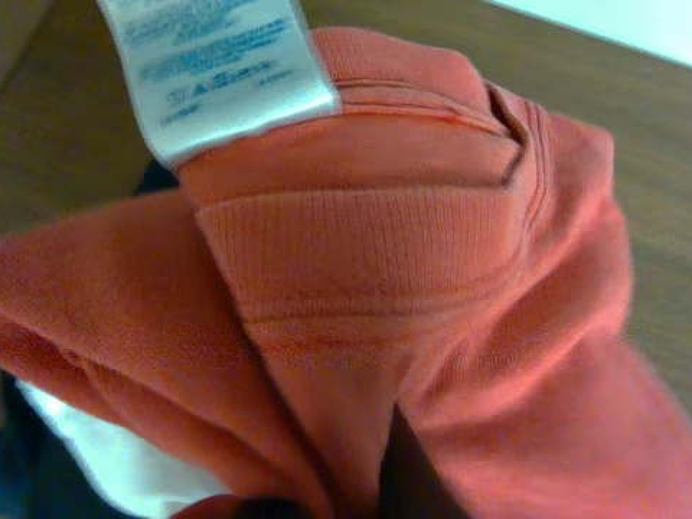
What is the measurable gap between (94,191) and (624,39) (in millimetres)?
413

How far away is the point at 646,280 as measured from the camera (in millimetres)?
314

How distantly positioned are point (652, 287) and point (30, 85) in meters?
0.478

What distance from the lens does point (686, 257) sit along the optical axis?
31.7 cm

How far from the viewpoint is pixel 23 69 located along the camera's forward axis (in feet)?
1.193

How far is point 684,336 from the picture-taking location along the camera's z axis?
30.4cm

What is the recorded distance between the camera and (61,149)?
0.347 m

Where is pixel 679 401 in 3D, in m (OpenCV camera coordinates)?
(0.215, 0.092, 0.295)

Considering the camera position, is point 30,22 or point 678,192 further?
point 30,22

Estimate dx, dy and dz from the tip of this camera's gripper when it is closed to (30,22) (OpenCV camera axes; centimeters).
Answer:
(-25.0, -22.2, 27.6)

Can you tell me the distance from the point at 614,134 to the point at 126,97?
36.5cm

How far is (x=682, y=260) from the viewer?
0.316 meters

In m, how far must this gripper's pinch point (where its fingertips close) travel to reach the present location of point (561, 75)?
0.350

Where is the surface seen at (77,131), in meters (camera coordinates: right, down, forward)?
(-0.201, -0.095, 0.350)

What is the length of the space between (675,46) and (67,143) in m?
0.458

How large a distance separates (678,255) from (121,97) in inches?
16.48

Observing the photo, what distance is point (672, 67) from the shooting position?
0.351 metres

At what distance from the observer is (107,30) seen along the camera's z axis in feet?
1.206

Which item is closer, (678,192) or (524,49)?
(678,192)

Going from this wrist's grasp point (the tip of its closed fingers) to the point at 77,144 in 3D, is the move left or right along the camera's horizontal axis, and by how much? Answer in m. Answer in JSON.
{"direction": "left", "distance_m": 0.200}

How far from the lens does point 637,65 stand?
0.352m

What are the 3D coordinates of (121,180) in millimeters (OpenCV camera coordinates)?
(-162, -57, 339)
